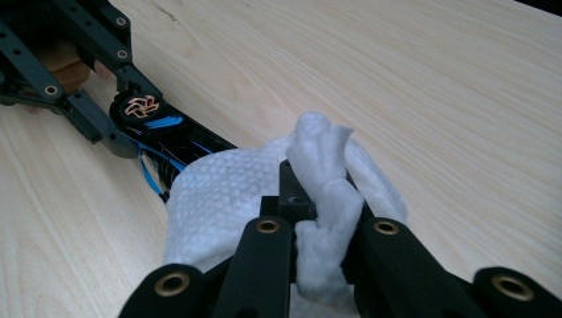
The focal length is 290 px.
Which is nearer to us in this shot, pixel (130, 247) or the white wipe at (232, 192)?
white wipe at (232, 192)
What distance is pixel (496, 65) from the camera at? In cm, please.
27.4
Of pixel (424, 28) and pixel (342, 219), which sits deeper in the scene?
pixel (424, 28)
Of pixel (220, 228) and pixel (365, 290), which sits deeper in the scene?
pixel (220, 228)
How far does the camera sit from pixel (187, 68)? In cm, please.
26.8
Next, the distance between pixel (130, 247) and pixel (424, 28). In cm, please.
34.4
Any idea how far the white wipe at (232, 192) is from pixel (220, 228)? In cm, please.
1.3
